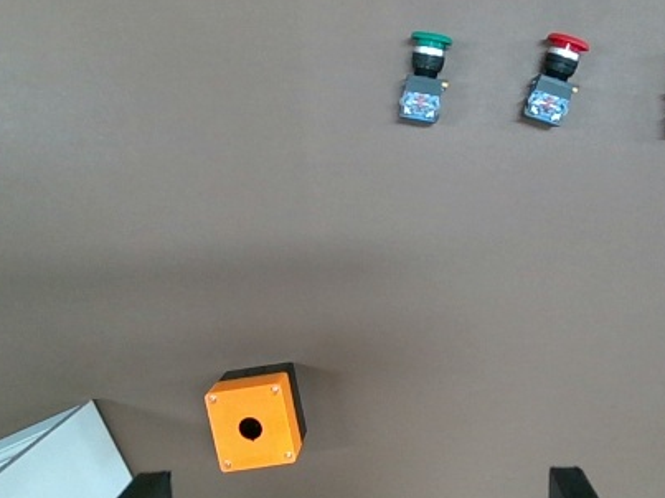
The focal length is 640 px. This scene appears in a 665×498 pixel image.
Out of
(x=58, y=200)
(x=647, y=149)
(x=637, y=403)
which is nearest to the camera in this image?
(x=647, y=149)

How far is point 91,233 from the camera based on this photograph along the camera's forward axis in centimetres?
65.4

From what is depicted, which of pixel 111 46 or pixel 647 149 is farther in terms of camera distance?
pixel 111 46

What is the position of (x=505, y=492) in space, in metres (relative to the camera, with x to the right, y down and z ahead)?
(0.178, 0.250, 0.638)

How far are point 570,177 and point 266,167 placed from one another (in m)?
0.288

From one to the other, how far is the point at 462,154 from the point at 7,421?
539mm

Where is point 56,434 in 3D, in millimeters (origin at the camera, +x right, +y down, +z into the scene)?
(-245, 166, 599)

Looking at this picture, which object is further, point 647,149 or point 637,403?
point 637,403

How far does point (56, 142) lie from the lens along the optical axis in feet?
2.114

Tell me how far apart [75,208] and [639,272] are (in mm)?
552

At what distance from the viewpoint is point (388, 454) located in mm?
648

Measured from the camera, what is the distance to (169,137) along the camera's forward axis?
0.629 m

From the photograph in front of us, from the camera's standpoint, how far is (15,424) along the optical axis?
2.281 feet

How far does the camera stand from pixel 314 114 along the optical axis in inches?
23.87

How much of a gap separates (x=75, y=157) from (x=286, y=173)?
206mm

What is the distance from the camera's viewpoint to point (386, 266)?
61.9 cm

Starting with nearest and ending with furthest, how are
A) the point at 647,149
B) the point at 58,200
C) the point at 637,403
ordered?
the point at 647,149 → the point at 637,403 → the point at 58,200

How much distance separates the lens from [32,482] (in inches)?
21.44

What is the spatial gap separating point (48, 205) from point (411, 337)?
0.378m

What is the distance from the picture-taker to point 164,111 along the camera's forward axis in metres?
0.626

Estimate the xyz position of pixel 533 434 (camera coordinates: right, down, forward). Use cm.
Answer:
(20.3, 18.7, 62.5)

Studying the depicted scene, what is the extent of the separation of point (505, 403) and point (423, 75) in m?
0.329

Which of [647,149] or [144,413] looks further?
[144,413]
